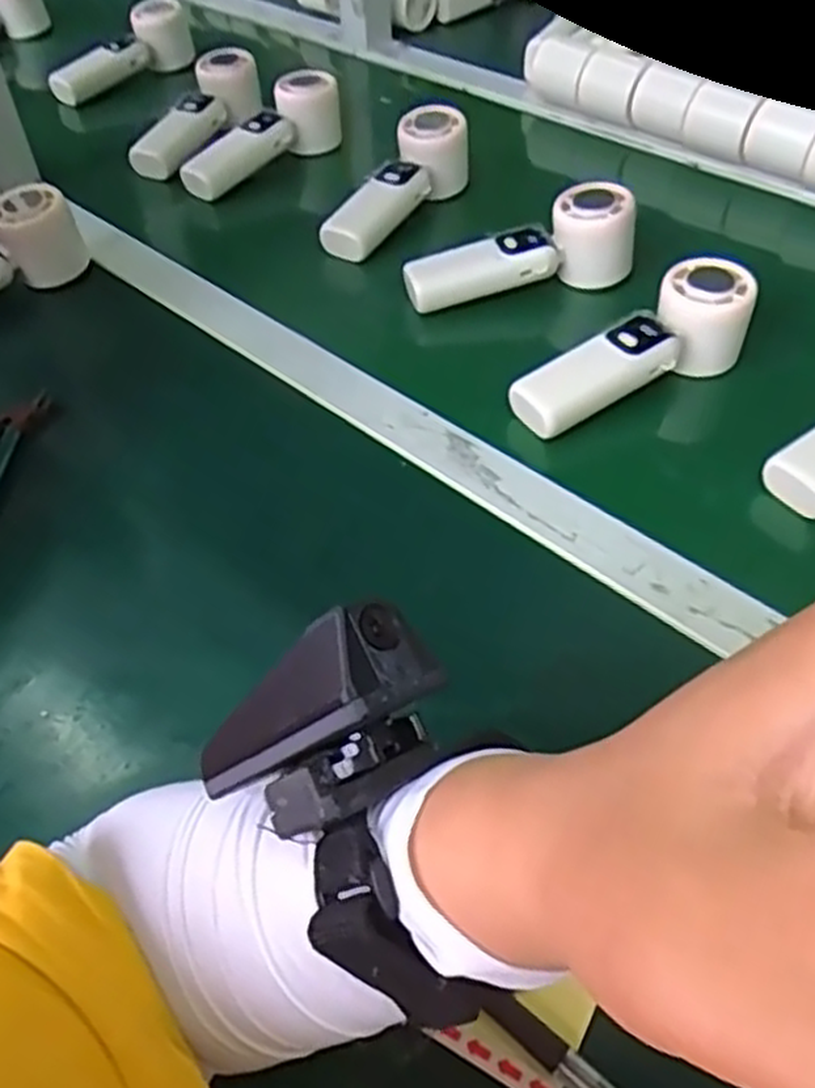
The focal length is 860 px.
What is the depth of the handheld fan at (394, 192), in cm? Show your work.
Edges: (460, 109), (348, 262)
True span ≈ 15.2 cm
Span in the image = √((460 - 348)² + (262 - 109)²) = 190 px
Depth = focal length · true span / span in the image = 860 · 15.2 / 190 = 68.8 cm
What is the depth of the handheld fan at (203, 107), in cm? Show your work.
Edges: (128, 160), (256, 63)
True span ≈ 14.8 cm
Span in the image = √((256 - 128)² + (160 - 63)²) = 161 px
Depth = focal length · true span / span in the image = 860 · 14.8 / 161 = 79.1 cm
